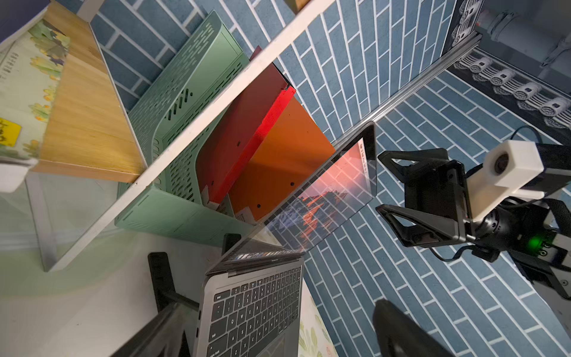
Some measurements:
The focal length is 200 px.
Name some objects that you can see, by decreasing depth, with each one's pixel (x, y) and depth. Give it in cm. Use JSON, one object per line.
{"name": "orange binder", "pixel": [295, 147], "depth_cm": 45.5}
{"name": "red binder", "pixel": [250, 117], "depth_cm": 30.7}
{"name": "green perforated file holder", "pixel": [172, 206], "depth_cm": 30.5}

